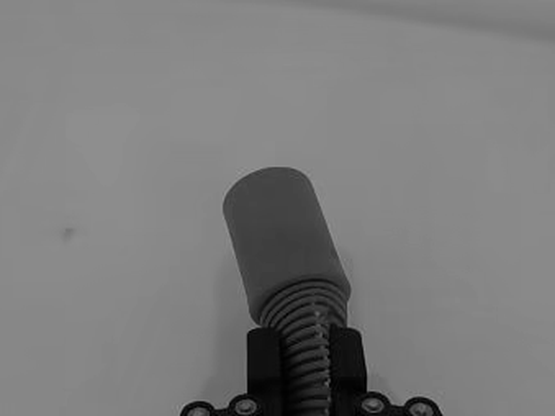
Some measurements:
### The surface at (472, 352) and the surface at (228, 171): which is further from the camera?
The surface at (228, 171)

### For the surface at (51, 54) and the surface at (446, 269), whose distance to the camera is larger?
The surface at (51, 54)

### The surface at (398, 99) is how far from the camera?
About 29.2 centimetres

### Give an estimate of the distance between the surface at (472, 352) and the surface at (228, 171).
About 12.4 centimetres

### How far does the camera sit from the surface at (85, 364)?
About 21.7 centimetres

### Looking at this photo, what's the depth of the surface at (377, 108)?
About 28.9 centimetres

